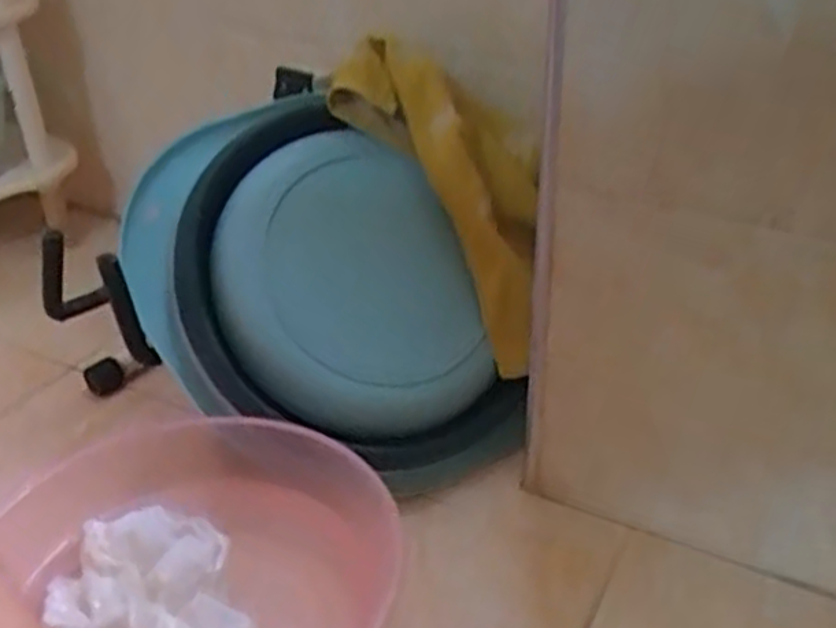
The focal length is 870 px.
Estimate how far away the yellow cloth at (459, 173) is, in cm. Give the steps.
Edges: (334, 70), (527, 375)
True span ~ 31.8 cm
Span in the image = sqrt((527 - 334)**2 + (375 - 70)**2) = 361 px
Distance = focal length * true span / span in the image = 870 * 31.8 / 361 = 76.6 cm
